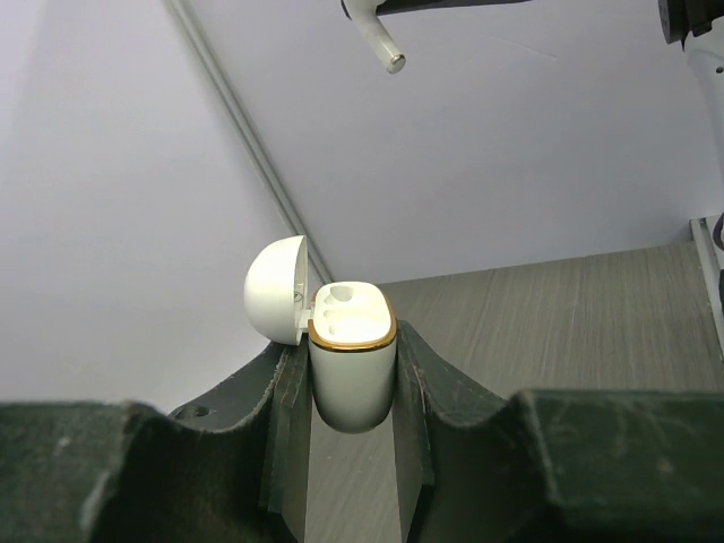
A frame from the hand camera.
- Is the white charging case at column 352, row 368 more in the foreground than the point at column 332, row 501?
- yes
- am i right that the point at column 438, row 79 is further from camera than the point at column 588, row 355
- yes
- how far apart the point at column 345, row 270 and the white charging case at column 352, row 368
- 93.8 cm
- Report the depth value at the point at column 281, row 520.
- 7.6 cm
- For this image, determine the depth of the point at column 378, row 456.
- 55.2 cm
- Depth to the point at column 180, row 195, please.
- 79.8 cm
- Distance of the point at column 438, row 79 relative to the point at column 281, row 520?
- 75.1 cm
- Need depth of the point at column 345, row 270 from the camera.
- 104.3 cm
